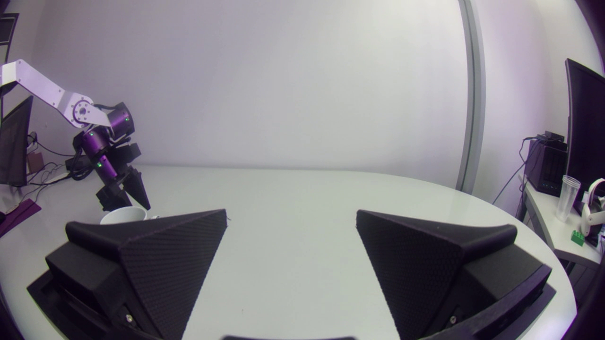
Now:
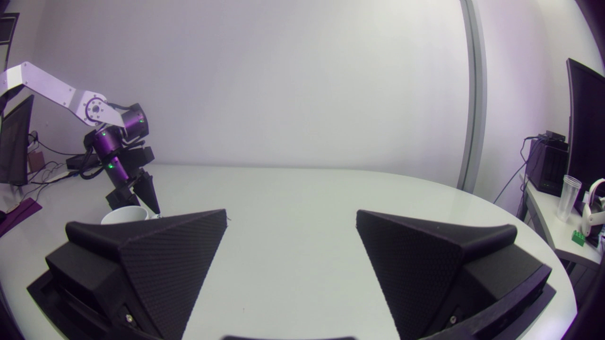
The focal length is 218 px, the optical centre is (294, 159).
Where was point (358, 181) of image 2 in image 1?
[356, 182]
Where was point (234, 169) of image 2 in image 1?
[233, 170]
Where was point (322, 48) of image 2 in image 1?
[321, 49]
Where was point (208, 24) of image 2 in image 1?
[207, 25]
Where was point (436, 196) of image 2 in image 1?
[435, 196]
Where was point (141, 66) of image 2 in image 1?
[140, 66]
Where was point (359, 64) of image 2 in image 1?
[358, 66]
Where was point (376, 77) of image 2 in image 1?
[375, 78]
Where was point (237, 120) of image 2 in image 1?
[236, 121]
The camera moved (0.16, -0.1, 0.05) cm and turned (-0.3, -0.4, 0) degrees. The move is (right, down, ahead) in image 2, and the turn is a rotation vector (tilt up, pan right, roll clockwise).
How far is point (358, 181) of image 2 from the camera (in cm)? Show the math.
Match in image 1: (356, 182)
Lens distortion: small
Without the rotation = (356, 182) rotated by (0.3, 0.4, 0) degrees = (358, 181)
Disparity in x = 358 − 358 = 0 px, too small to triangulate
Estimated depth ≈ 66.2 cm
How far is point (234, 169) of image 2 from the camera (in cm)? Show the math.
Match in image 1: (233, 170)
Lens distortion: small
Without the rotation = (233, 170) rotated by (0.3, 0.4, 0) degrees = (235, 169)
Disparity in x = 235 − 234 = 1 px, too small to triangulate
Estimated depth ≈ 78.2 cm
